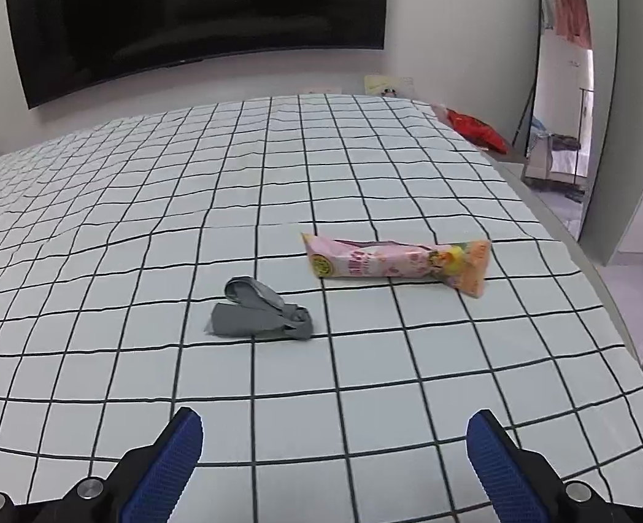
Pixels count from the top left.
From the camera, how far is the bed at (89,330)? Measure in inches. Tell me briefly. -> Depth: 9.0 inches.
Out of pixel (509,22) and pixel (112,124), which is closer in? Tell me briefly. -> Pixel (112,124) is closer.
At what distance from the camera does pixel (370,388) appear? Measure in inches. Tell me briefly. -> Pixel (370,388) sits about 7.7 inches away.
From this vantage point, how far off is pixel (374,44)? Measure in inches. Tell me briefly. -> It's roughly 46.8 inches from the lens.
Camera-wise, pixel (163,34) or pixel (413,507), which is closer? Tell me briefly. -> Closer: pixel (413,507)
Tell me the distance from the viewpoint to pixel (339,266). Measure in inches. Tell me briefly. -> Somewhere near 9.9 inches.
